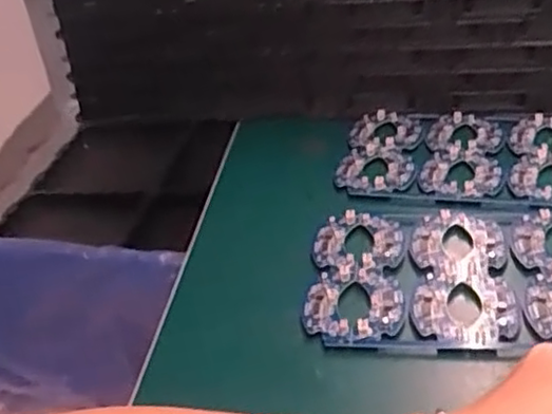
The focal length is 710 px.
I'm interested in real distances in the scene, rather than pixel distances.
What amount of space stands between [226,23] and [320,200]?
0.599 feet

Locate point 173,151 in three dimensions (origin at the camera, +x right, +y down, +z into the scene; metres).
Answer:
(-0.192, -0.104, 1.331)

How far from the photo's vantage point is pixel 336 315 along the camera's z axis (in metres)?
0.449

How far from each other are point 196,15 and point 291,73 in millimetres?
101

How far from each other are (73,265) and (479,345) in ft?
1.800

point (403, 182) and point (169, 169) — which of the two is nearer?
point (403, 182)

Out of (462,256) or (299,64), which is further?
(299,64)

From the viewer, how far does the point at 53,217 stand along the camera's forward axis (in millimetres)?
1403

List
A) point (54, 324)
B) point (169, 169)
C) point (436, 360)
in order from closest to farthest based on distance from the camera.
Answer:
point (436, 360) → point (54, 324) → point (169, 169)

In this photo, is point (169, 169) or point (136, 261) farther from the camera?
point (169, 169)

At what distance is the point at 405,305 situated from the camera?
0.448 metres

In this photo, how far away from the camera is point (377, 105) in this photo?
66.5cm

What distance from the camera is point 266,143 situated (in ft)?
2.206

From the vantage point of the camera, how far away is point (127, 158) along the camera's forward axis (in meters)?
1.388

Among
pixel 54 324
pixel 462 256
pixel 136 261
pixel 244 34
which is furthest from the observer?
pixel 54 324

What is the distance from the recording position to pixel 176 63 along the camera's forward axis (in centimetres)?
69.3

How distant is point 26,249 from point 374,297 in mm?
525

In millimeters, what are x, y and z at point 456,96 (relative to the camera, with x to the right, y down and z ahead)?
(168, -103, 654)

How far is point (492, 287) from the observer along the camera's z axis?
1.505 ft

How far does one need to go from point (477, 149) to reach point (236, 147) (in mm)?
221

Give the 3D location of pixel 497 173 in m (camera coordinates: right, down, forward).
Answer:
(0.179, -0.027, 0.566)

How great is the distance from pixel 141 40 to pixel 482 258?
39.0 cm

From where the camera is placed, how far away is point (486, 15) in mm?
613
